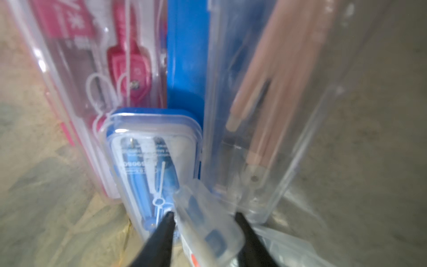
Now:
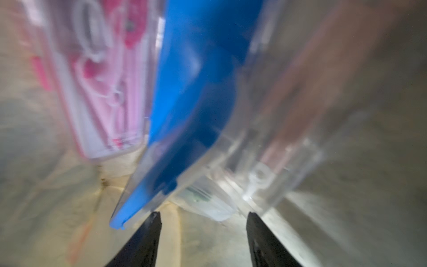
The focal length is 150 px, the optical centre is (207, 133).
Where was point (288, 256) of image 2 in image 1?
on the gripper
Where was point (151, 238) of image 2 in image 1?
on the gripper
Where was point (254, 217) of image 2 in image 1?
on the gripper
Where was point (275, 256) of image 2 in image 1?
on the gripper
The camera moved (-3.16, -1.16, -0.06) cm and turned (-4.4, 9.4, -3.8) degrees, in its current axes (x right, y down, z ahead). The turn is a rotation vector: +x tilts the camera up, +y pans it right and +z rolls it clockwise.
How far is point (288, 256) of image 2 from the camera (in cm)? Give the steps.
Same point in image 1: it moves with the camera, so can't triangulate
Depth ≈ 6.2 cm
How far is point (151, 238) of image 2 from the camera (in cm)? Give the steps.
Same point in image 1: it moves with the camera, so can't triangulate
Depth ≈ 7.7 cm
